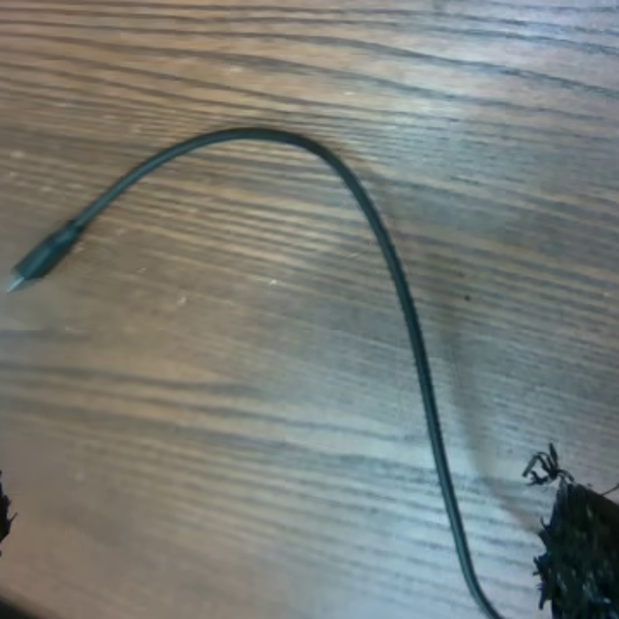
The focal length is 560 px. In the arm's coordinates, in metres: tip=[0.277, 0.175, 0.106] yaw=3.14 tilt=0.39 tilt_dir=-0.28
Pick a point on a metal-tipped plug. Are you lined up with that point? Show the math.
Metal-tipped plug: pixel (47, 255)
Spot straight below the gripper: (400, 310)
Gap right in the picture ~ -0.156 m
Gap up in the picture ~ 0.006 m
Picture right, in the arm's axes = (cos(yaw), sin(yaw)) = (cos(3.14), sin(3.14)) = (-1.000, 0.002)
Picture up, in the arm's axes = (-sin(yaw), cos(yaw)) = (-0.002, -1.000)
Move = gap right * picture right + gap up * picture up = -0.156 * (-1.000, 0.002) + 0.006 * (-0.002, -1.000) = (0.156, -0.006) m
New position = tip + move = (0.277, 0.175) + (0.156, -0.006) = (0.433, 0.169) m
Distance to move = sqrt(0.156**2 + (-0.006)**2) = 0.156 m
Lined up (within 0.02 m)? 0.156 >= 0.02, so no
